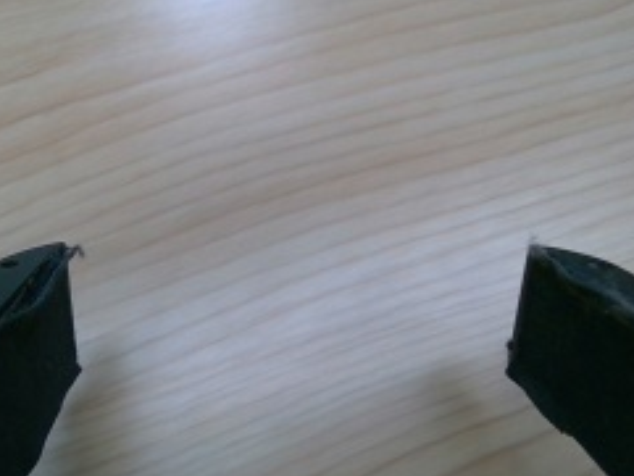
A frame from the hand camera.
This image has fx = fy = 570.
Query: What's the 3D distance the surface at (530,445) to the surface at (72,419)? I need it in centimeters. Answer in JSON.
Result: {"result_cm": 8.5}
Query: Could you estimate how far the surface at (290,119) is from the camera? I need it in centimeters. Answer in JSON.
Result: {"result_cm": 14.3}
Query: Is the surface at (164,324) out past 6 cm from the camera? Answer in JSON.
Result: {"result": true}
